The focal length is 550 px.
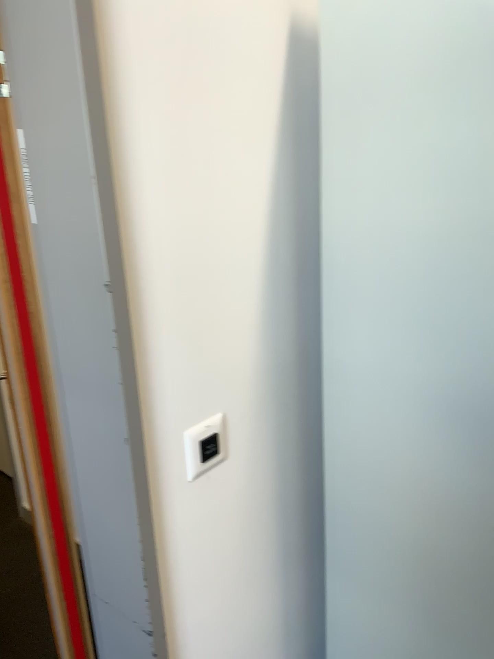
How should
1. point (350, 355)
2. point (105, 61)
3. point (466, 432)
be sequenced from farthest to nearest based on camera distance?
point (350, 355) → point (466, 432) → point (105, 61)

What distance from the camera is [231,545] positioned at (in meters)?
1.03

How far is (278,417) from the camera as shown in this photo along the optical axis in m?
1.09

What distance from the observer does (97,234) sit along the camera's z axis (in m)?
0.70

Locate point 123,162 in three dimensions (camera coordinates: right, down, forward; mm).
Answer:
(-163, -213, 731)

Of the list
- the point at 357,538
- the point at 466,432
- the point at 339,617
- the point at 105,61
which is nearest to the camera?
the point at 105,61

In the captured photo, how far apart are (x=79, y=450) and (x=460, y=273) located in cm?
65

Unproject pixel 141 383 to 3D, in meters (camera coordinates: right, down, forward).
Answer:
(-0.15, 0.09, 0.81)

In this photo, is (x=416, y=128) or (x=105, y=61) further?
(x=416, y=128)

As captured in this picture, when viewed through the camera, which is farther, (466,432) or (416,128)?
(466,432)

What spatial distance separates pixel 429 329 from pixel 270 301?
0.94ft

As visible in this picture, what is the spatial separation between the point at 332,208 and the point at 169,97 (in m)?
0.35

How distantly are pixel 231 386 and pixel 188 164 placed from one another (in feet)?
1.25

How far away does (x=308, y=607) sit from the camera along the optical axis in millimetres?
1304

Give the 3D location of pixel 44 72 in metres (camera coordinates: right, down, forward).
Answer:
(-0.25, -0.31, 0.69)

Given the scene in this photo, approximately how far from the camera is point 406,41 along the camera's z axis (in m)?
0.83

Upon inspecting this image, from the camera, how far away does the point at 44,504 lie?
1.03 m

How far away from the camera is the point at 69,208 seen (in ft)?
2.38

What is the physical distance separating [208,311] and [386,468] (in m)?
0.45

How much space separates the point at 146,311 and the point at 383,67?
0.53m

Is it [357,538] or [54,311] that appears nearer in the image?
[54,311]

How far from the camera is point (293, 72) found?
98 cm

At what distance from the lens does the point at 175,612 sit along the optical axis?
0.94 m
